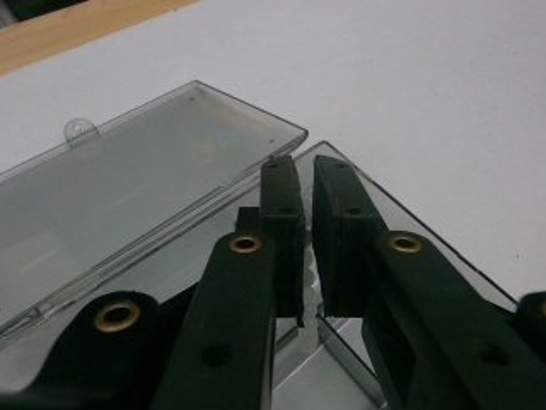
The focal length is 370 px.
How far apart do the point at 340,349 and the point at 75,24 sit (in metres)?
0.36

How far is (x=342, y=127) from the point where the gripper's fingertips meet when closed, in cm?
17.4

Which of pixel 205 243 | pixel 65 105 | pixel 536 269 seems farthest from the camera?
pixel 65 105

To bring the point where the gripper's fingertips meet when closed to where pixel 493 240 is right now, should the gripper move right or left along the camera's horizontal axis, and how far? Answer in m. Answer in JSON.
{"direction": "right", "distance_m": 0.123}

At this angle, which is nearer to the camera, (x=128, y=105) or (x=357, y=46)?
(x=128, y=105)

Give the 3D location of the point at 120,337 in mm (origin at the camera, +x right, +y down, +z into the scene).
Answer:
(-24, 21, 57)

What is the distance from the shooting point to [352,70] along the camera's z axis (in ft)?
1.00

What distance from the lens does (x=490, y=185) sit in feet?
0.81

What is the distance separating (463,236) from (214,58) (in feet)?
0.76

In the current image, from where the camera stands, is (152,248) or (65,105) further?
(65,105)

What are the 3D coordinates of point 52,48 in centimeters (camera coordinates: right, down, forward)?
(-18.6, -13.2, 31.2)

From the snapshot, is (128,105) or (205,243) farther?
(128,105)

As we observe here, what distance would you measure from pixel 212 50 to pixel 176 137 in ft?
0.34

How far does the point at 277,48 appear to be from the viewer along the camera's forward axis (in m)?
0.32

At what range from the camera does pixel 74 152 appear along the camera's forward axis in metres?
0.24

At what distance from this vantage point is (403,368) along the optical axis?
0.222ft

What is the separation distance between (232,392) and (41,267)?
0.633 feet

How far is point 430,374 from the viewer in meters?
0.06

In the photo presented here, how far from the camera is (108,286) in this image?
0.16m

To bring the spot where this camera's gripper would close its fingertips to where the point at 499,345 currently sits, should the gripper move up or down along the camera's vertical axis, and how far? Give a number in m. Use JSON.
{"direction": "down", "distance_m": 0.018}

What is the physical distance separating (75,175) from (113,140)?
0.111 feet

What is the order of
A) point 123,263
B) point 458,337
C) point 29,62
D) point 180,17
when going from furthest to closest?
1. point 180,17
2. point 29,62
3. point 123,263
4. point 458,337

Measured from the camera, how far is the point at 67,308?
5.81 inches

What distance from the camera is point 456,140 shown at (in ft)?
0.88

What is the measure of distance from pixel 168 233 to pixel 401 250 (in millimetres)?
116

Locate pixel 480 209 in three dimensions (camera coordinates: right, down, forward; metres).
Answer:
(0.132, 0.003, 0.234)

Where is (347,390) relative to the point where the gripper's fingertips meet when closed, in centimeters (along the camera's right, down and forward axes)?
(2.4, 8.4, 6.0)
